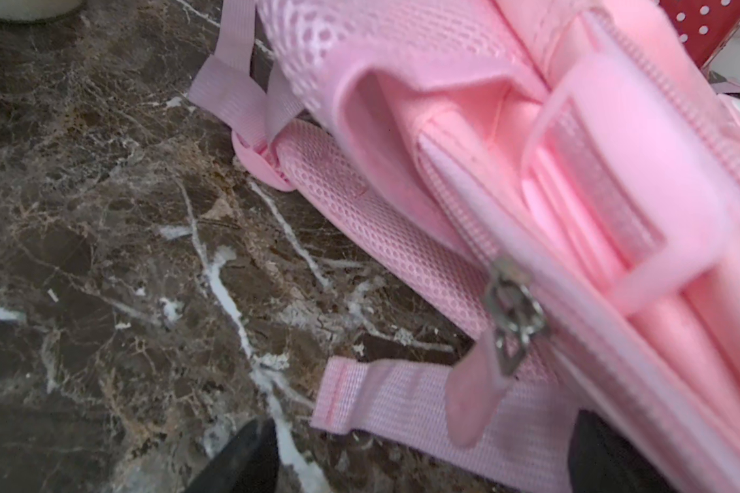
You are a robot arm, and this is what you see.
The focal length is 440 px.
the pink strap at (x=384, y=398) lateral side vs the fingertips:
Left.
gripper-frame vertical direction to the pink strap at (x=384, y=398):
Down.
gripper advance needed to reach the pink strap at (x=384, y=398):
6 centimetres.
